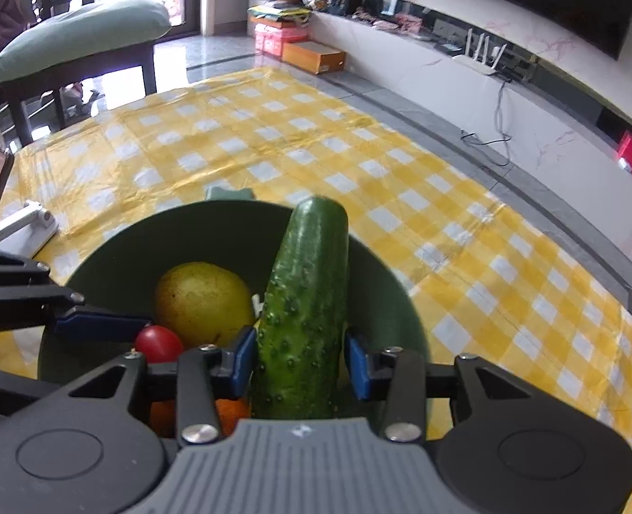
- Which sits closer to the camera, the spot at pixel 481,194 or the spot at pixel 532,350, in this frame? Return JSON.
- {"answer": "spot at pixel 532,350"}
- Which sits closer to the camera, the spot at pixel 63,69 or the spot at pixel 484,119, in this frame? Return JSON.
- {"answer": "spot at pixel 63,69"}
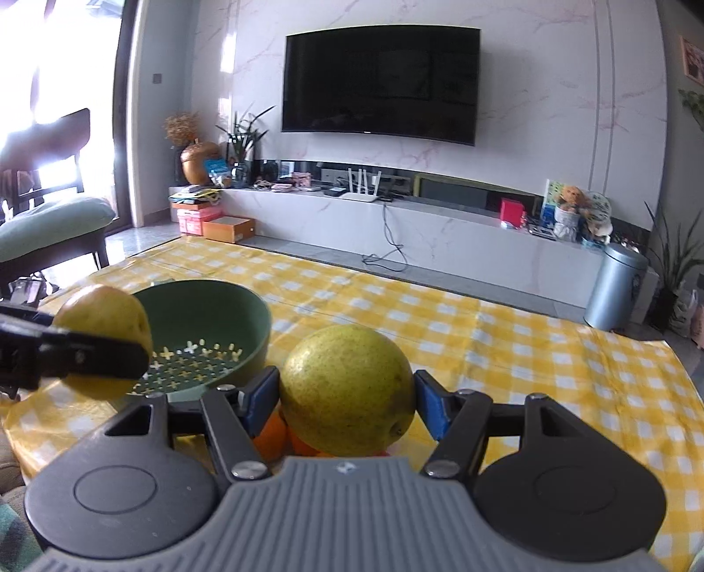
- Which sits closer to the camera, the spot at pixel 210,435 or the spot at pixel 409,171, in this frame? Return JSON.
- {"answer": "spot at pixel 210,435"}
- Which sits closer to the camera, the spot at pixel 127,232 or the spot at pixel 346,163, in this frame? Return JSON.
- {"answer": "spot at pixel 346,163"}
